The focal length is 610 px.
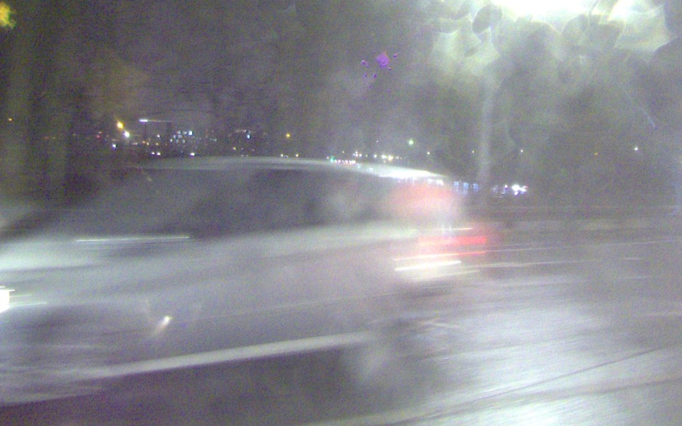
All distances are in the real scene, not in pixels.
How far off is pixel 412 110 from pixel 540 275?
989 cm

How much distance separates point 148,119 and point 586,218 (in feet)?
55.0

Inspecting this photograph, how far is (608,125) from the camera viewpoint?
72.6 ft

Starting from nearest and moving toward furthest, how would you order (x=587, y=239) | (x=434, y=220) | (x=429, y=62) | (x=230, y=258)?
1. (x=230, y=258)
2. (x=434, y=220)
3. (x=587, y=239)
4. (x=429, y=62)

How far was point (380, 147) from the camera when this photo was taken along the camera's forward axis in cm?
2832

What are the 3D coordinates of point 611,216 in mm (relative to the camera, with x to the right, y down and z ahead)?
(7108, 47, 16748)

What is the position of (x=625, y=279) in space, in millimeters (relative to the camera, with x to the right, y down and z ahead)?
(4217, 943, 9524)

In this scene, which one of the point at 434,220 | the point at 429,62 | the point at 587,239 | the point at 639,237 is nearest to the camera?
the point at 434,220

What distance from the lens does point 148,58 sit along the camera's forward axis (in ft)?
90.1

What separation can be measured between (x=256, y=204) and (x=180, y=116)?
15266mm

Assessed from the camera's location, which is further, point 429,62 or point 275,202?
point 429,62

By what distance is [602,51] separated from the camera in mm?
19935

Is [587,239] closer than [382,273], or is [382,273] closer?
[382,273]

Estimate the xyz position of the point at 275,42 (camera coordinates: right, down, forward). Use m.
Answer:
(-2.25, -5.61, 20.52)

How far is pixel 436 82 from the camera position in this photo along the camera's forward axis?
18.6 m

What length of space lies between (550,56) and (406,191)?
20821mm

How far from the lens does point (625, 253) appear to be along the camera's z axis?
487 inches

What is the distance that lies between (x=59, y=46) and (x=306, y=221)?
1281cm

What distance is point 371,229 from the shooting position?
15.6 ft

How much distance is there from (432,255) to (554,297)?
3482mm

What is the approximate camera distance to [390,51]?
67.9 ft

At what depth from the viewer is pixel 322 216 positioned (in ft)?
15.1

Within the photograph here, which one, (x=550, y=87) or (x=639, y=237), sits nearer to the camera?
(x=639, y=237)
